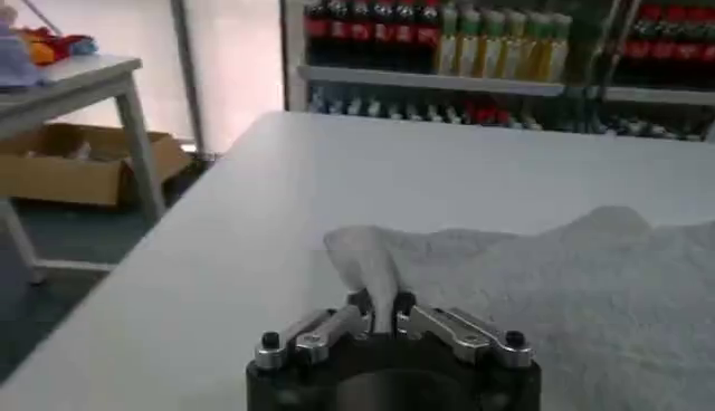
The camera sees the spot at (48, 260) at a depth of 1.320 meters.
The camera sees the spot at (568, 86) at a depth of 1.202 meters.
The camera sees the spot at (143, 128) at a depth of 0.970 meters.
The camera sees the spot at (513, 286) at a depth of 0.232 meters.
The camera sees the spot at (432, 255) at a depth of 0.261 meters.
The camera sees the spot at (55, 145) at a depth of 1.978 meters.
